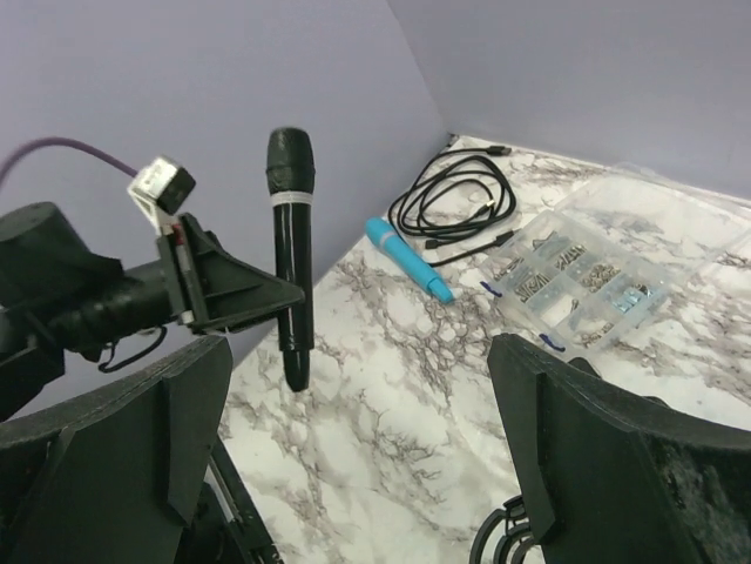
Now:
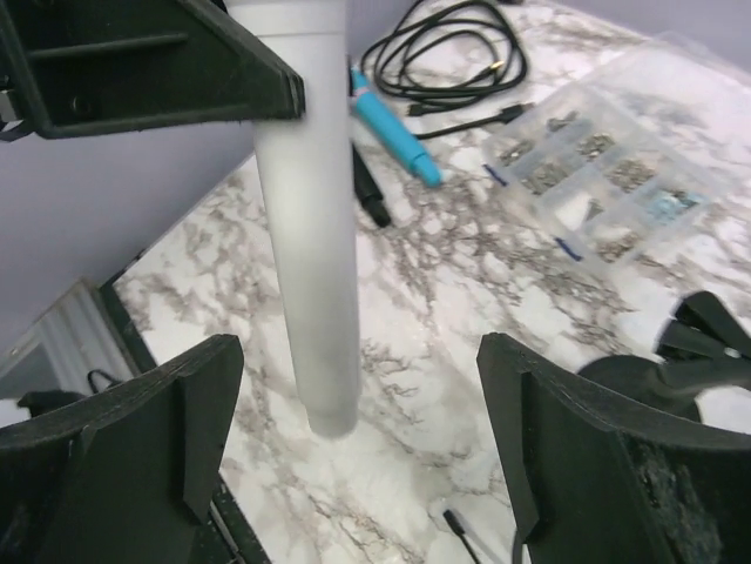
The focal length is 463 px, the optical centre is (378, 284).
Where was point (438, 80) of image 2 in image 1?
[447, 219]
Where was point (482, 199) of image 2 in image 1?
[486, 308]
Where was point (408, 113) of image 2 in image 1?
[426, 247]
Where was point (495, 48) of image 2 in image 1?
[490, 190]
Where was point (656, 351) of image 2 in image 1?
hidden
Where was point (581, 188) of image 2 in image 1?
[564, 292]
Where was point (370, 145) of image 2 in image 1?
[397, 275]
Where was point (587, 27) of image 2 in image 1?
[560, 166]
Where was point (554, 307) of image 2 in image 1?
hidden
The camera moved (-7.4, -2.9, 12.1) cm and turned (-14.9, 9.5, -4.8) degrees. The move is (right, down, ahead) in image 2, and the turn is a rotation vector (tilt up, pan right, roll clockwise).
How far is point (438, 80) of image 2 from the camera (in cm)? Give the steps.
In image 1: (447, 219)
Lens distortion: small
Corrected for the turn = (447, 219) rotated by (14.9, -9.5, 4.8) degrees = (382, 93)
Shift in x = 382 − 438 = -56 px
Pixels from centre = 382 − 378 = 4 px
Depth = (focal length × move right − pixels from centre × move ahead) / shift = (463 × (-7.4) − 4 × 12.1) / (-56) = (-3426.2 − 48.4) / (-56) = -3474.6 / (-56) = 62.0 cm
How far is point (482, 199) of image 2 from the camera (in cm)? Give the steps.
In image 1: (486, 308)
Lens distortion: small
Corrected for the turn = (486, 308) rotated by (14.9, -9.5, 4.8) degrees = (411, 193)
Shift in x = 411 − 482 = -71 px
Pixels from centre = 411 − 378 = 33 px
Depth = (focal length × move right − pixels from centre × move ahead) / shift = (463 × (-7.4) − 33 × 12.1) / (-71) = (-3426.2 − 399.3) / (-71) = -3825.5 / (-71) = 53.9 cm
